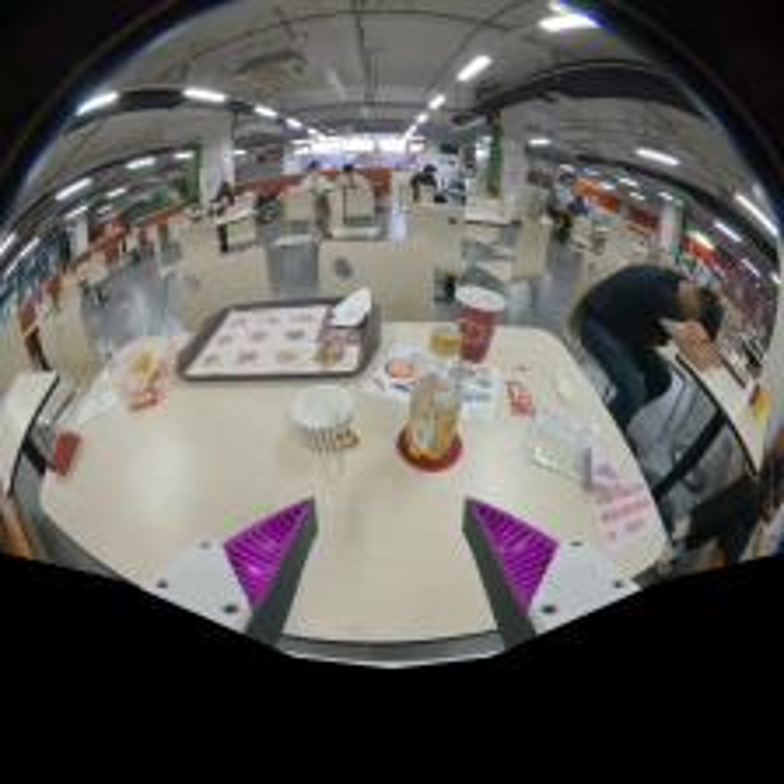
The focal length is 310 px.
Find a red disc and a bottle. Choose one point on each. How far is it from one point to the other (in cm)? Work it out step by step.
Red disc: at (400, 446), depth ~ 41.9 cm
Bottle: at (442, 372), depth ~ 29.8 cm
Gap in the image plane ~ 10.2 cm
Depth gap = 41.9 - 29.8 = 12.1 cm
Straight-line distance = sqrt(gap in the image plane**2 + depth gap**2) = sqrt(10.2**2 + 12.1**2) = 15.8 cm
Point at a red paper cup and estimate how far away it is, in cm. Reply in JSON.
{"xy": [477, 309], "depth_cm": 49.5}
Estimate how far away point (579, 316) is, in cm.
124.5
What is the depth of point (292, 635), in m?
0.222
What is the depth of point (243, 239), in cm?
279.3
